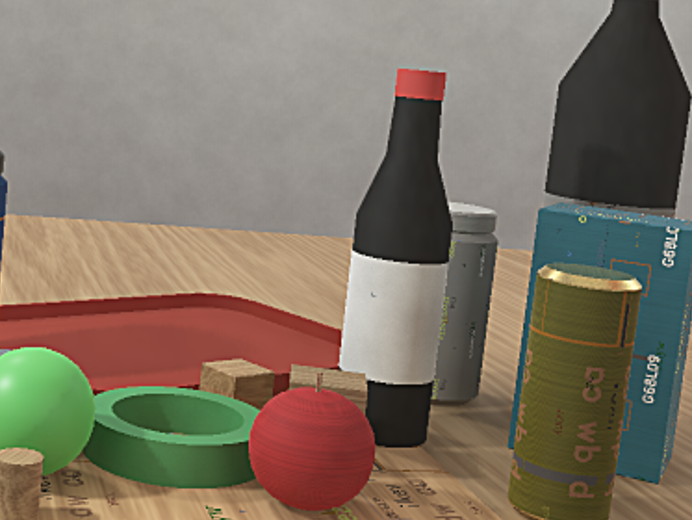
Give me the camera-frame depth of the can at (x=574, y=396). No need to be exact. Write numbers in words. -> sixty-four centimetres
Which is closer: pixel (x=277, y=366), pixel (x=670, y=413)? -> pixel (x=670, y=413)
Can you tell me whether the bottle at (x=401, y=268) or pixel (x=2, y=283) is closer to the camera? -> the bottle at (x=401, y=268)
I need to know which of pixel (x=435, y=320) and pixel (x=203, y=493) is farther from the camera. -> pixel (x=435, y=320)
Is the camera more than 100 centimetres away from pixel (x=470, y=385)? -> no
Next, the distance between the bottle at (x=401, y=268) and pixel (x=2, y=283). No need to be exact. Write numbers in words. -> forty-nine centimetres
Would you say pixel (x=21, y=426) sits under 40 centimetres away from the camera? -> no
